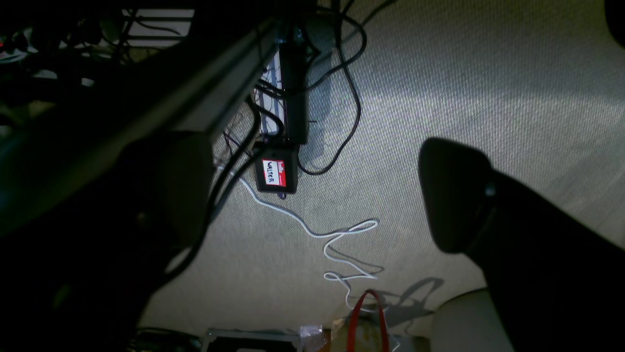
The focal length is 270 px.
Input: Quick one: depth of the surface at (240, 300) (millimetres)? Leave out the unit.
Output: 957
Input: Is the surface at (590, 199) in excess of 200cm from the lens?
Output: no
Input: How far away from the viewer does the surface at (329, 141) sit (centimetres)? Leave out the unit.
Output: 56.5
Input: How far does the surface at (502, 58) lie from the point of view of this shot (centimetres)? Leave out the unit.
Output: 46.1
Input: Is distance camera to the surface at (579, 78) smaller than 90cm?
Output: yes
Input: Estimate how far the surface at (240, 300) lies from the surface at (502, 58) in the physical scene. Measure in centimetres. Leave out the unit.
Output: 100.6
